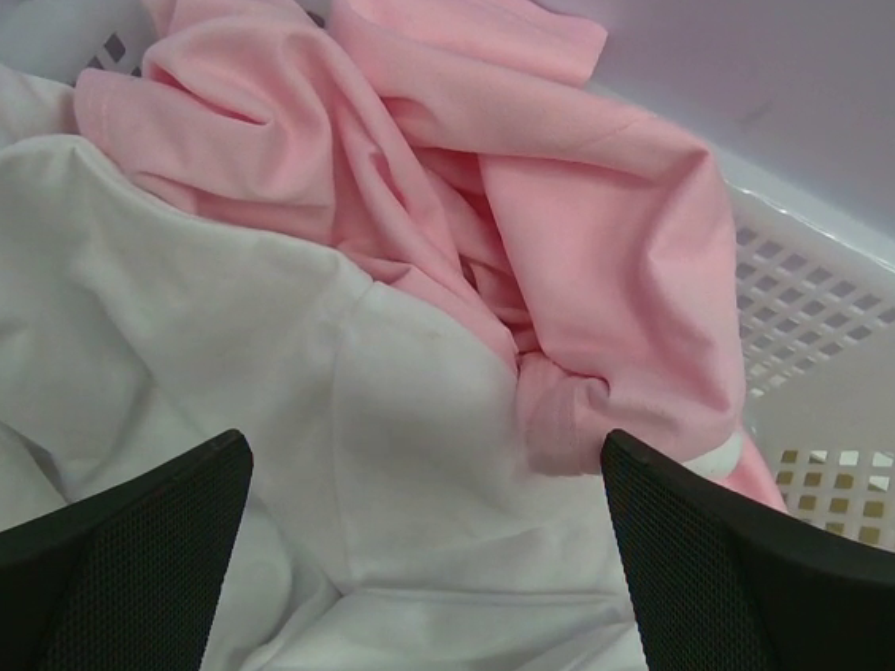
how far forward must the claw go to be level with the white shirt located at [254, 345]
1: 0.07 m
2: 0.04 m
2
how far forward must the claw go to be level with the basket located at [833, 319]
1: 0.13 m
2: 0.08 m
3: 0.20 m
2
Give me the side offset to the white shirt located at [254, 345], measured from the fingertips.
1: right: 0.05 m
2: left: 0.05 m
2
The gripper must shift which way to line up with the basket located at [833, 319], left or right?
1: right
2: left
1
